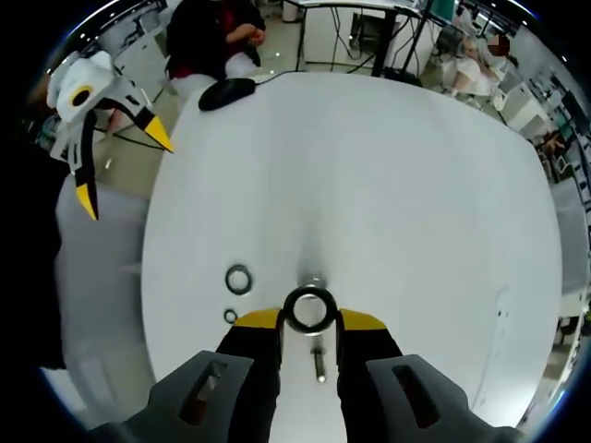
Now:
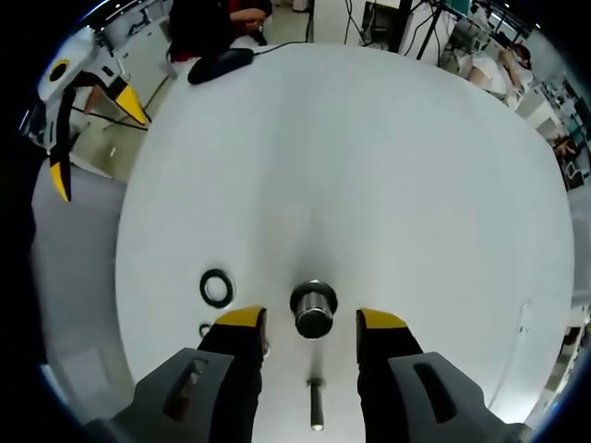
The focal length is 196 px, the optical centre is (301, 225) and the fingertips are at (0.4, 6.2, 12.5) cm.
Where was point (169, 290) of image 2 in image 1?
[194, 286]
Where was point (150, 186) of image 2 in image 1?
[173, 201]
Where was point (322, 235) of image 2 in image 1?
[317, 238]
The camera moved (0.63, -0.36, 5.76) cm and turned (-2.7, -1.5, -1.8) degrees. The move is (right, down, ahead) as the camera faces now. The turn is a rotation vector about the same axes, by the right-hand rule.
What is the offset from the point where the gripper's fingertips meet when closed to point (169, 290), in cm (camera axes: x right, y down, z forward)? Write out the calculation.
Match in image 1: (194, 286)
Lens distortion: too large to triangulate
Depth by eye ≈ 15.7 cm
Right of the camera ≈ -13.4 cm
Down from the camera ≈ 6.5 cm
From the fingertips = (right, down, depth) − fingertips = (-13.4, 6.5, 15.7) − (0.4, 6.2, 12.5) = (-13.8, 0.3, 3.2) cm
Between the fingers? no
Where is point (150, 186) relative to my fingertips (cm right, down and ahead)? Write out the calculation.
Match in image 1: (173, 201)
Lens distortion: too large to triangulate
Depth by eye ≈ 18.3 cm
Right of the camera ≈ -18.3 cm
Down from the camera ≈ -4.7 cm
From the fingertips = (right, down, depth) − fingertips = (-18.3, -4.7, 18.3) − (0.4, 6.2, 12.5) = (-18.7, -10.9, 5.8) cm
Between the fingers? no
